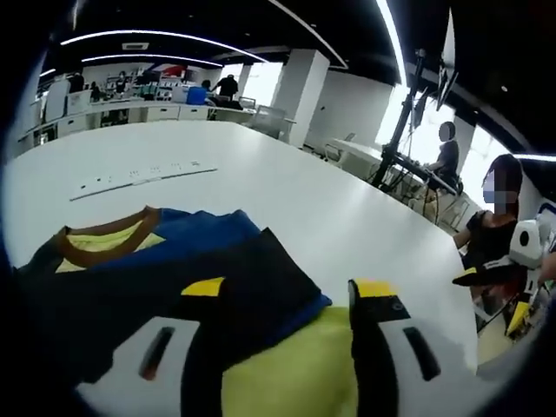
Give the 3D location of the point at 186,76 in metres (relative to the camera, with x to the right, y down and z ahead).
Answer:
(-2.444, -3.111, 3.161)

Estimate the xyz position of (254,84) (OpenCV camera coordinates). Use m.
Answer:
(-0.993, -3.668, 4.698)

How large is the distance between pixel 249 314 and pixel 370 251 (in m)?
0.20

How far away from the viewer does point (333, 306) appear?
138mm

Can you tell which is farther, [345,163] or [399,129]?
[345,163]

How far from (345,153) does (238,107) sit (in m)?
1.57

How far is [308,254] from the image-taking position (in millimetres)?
204

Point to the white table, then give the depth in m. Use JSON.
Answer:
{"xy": [287, 191], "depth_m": 0.334}

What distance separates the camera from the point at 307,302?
13.3 cm

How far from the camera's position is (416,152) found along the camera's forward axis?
3059 mm

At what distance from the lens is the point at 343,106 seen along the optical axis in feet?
13.34

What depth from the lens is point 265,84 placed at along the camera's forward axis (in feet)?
14.78

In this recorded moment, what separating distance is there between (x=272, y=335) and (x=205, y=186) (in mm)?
235

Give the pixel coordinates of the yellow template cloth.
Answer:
(287,373)

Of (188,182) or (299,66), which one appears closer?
(188,182)

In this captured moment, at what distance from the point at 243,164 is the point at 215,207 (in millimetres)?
187

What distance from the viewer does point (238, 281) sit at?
0.14 metres

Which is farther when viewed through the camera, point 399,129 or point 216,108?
point 216,108

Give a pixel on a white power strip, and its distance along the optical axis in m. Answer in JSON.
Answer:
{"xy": [143, 176], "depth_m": 0.235}

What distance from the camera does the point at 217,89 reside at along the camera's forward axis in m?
3.56
